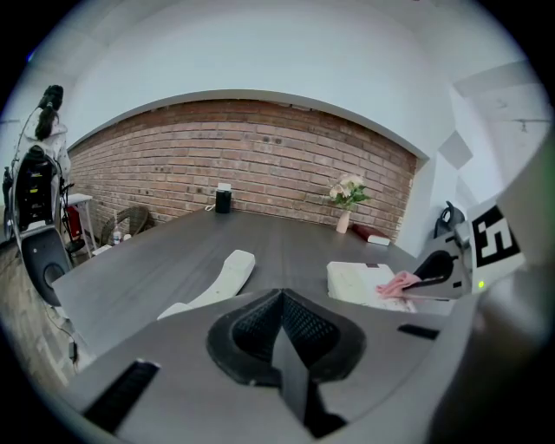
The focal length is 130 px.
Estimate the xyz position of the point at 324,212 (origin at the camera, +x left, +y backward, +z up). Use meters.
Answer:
(-0.286, -0.802, 0.068)

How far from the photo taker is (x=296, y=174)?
74.0 cm

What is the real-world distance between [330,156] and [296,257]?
66.0cm

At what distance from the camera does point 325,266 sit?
34.7 centimetres

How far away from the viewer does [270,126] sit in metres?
0.66

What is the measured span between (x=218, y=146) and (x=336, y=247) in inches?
33.07

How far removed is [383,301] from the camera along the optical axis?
0.17m

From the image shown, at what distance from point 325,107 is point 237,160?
0.59 m

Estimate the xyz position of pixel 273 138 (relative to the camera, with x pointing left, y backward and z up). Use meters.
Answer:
(0.036, -0.680, 0.492)

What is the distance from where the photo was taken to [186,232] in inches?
15.08

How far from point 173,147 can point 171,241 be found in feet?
2.58

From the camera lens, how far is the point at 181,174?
0.72 metres

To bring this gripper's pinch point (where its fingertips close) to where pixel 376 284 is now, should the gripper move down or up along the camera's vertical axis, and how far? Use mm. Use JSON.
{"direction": "down", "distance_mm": 62}

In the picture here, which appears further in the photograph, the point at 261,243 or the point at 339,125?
the point at 339,125

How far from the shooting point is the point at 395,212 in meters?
0.81

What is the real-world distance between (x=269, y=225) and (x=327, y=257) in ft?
1.01

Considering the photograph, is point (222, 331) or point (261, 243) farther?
point (261, 243)

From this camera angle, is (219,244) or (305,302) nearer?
(305,302)

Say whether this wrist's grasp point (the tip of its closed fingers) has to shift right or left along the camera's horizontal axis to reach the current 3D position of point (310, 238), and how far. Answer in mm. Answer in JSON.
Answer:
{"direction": "right", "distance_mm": 125}

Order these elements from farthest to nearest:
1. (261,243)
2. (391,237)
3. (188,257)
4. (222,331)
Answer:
(391,237) → (261,243) → (188,257) → (222,331)

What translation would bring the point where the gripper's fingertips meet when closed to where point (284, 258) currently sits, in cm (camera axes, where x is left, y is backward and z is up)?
(-0.6, -24.8, -4.8)

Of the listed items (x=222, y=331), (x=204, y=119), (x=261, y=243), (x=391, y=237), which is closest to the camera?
(x=222, y=331)

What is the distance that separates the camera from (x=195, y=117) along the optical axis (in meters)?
0.62

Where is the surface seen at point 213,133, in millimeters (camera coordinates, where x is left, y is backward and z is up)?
(406, -662, 547)

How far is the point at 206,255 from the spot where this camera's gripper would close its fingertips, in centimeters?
27.2

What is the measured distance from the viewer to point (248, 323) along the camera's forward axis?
0.212 feet

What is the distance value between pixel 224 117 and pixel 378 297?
1.03 metres
